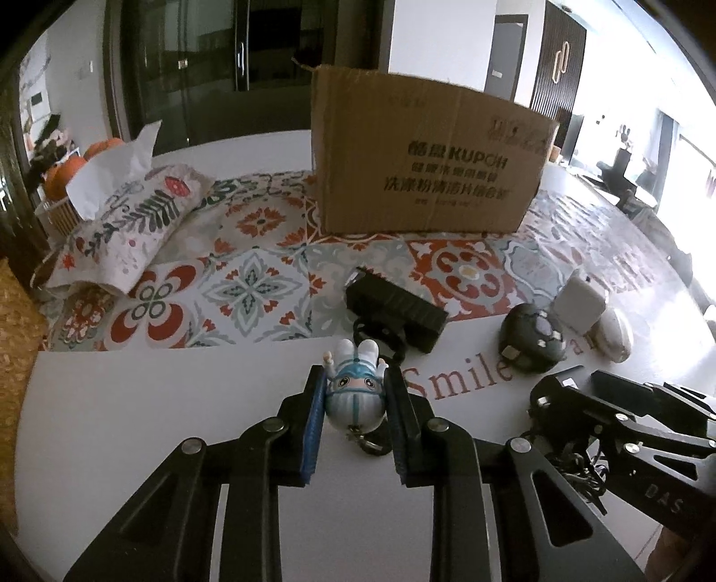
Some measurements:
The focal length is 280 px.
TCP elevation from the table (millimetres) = 27
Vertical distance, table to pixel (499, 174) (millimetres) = 76
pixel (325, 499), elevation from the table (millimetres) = 0
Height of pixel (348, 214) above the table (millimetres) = 25
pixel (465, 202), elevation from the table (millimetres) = 40
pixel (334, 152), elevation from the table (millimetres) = 84
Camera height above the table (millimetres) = 148
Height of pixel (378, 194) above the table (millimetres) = 45
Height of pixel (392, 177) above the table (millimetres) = 62
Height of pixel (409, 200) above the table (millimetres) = 40
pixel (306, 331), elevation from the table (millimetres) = 0
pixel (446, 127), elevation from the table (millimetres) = 112
